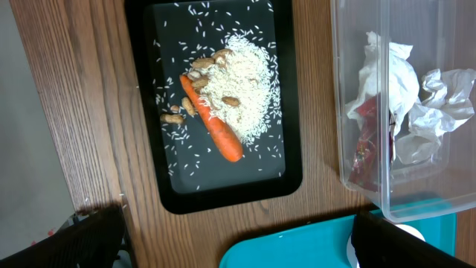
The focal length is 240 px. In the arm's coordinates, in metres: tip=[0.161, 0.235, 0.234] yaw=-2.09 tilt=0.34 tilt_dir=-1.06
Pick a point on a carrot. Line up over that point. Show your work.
Carrot: at (227, 142)
Spot straight below the gripper: (206, 131)
Error right in the image ~ 0.025 m
Error up in the image ~ -0.012 m
Image right, in the arm's axes = (cos(yaw), sin(yaw)) = (cos(-2.09), sin(-2.09)) = (-0.496, -0.868)
Image up, in the arm's axes = (-sin(yaw), cos(yaw)) = (0.868, -0.496)
Move = error right * image right + error up * image up = 0.025 * (-0.496, -0.868) + (-0.012) * (0.868, -0.496) = (-0.023, -0.016) m
Goal = tip + move = (0.161, 0.235) + (-0.023, -0.016) = (0.138, 0.219) m
Distance to move = sqrt((-0.023)**2 + (-0.016)**2) = 0.028 m
Already lined up (within 0.02 m)? 0.028 >= 0.02, so no
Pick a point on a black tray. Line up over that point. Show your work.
Black tray: at (225, 183)
Spot straight below the gripper: (206, 131)
Error right in the image ~ 0.027 m
Error up in the image ~ -0.077 m
Image right, in the arm's axes = (cos(yaw), sin(yaw)) = (cos(-2.09), sin(-2.09)) = (-0.496, -0.868)
Image up, in the arm's axes = (-sin(yaw), cos(yaw)) = (0.868, -0.496)
Move = error right * image right + error up * image up = 0.027 * (-0.496, -0.868) + (-0.077) * (0.868, -0.496) = (-0.080, 0.015) m
Goal = tip + move = (0.161, 0.235) + (-0.080, 0.015) = (0.081, 0.250) m
Distance to move = sqrt((-0.080)**2 + 0.015**2) = 0.081 m
Already lined up (within 0.02 m)? 0.081 >= 0.02, so no
